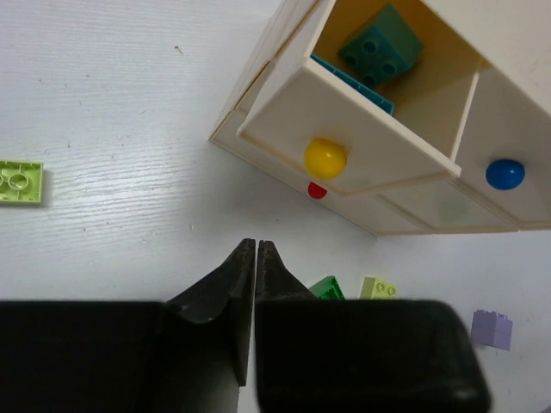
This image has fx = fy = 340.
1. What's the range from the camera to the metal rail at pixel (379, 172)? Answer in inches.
I can't find the metal rail in this picture.
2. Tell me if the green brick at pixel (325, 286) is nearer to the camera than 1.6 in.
no
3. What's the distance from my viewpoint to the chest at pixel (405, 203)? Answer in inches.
11.6 in
